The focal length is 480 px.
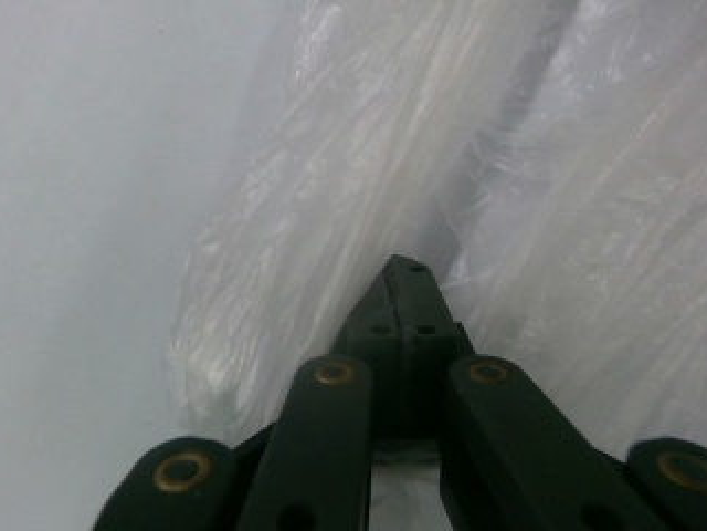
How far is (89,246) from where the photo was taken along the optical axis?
133 mm

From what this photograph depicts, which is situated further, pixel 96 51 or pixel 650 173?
pixel 96 51

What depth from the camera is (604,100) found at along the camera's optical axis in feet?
0.367

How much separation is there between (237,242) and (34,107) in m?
0.084

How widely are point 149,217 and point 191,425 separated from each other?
0.058 m

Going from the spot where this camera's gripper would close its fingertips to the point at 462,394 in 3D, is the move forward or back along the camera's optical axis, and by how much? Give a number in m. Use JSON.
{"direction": "back", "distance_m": 0.045}

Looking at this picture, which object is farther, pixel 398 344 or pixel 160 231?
pixel 160 231

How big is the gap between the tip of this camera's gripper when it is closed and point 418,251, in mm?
15

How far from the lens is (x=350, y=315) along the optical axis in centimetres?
8.9

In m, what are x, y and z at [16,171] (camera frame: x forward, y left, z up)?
(0.139, 0.101, 0.028)

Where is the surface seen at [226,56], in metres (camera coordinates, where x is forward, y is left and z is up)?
(0.131, 0.035, 0.058)

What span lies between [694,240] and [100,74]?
16.0 centimetres

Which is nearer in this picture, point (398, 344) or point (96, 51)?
point (398, 344)

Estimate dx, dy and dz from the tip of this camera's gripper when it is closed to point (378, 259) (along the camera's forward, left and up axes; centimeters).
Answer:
(0.2, 0.0, 0.9)

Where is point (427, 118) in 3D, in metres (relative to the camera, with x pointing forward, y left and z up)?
(0.118, -0.018, 0.036)

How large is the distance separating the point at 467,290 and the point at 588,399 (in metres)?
0.035

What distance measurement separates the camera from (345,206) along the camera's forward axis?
0.382ft

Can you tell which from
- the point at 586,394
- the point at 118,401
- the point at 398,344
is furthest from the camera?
the point at 118,401

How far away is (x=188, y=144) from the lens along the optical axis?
0.131 m

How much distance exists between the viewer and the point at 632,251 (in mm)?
110

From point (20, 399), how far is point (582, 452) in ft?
0.478

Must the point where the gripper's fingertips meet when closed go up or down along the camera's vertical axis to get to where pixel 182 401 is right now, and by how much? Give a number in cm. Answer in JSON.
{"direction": "down", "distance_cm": 2.4}

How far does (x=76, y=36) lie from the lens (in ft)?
0.456

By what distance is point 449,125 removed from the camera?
118 mm

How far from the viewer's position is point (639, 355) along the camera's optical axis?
0.106 m

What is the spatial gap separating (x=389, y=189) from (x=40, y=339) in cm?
10.8

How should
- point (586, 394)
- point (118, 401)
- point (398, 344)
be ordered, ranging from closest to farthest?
1. point (398, 344)
2. point (586, 394)
3. point (118, 401)
